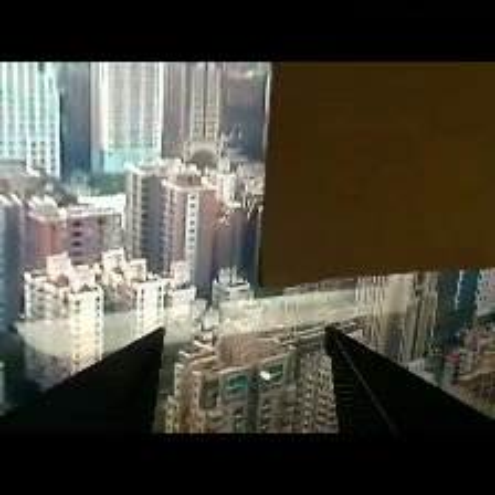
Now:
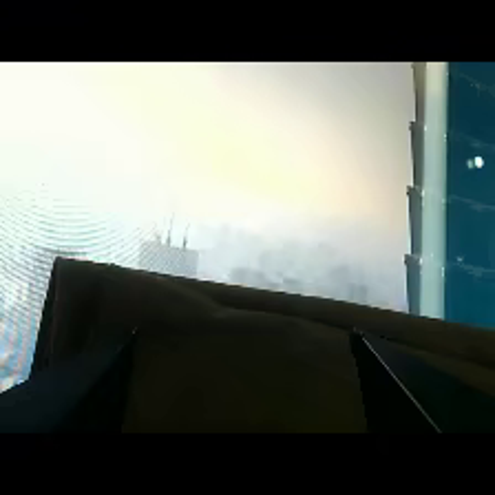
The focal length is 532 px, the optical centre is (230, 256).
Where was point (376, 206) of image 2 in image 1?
out of view
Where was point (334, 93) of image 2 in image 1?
out of view
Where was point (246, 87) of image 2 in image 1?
out of view
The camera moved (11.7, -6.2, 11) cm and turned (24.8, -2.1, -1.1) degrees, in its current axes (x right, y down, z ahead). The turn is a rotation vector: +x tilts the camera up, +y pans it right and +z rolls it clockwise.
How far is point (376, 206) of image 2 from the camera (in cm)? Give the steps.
Match in image 1: out of view, so can't triangulate
Depth ≈ 27.5 cm
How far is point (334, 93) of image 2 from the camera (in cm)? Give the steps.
Match in image 1: out of view, so can't triangulate
Depth ≈ 27.6 cm
